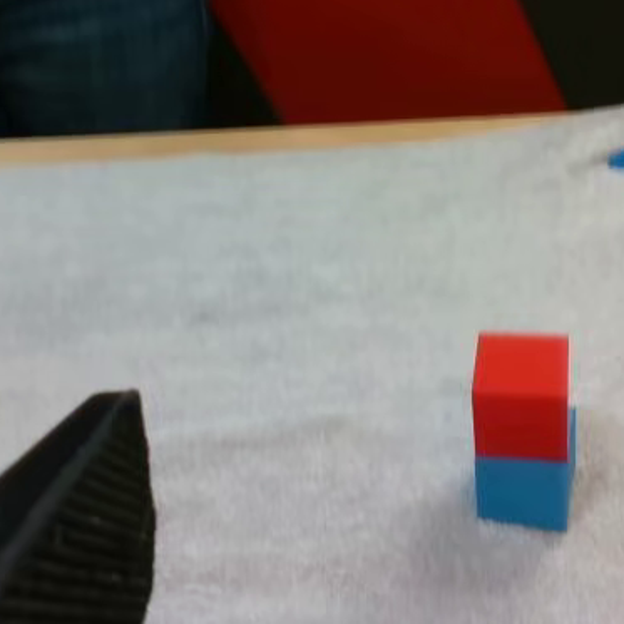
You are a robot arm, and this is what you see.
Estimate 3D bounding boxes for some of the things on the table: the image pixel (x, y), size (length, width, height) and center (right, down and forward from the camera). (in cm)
- blue cube: [536, 494], [4.2, 1.8, 3.5], [9.4, 8.0, 44.9] cm

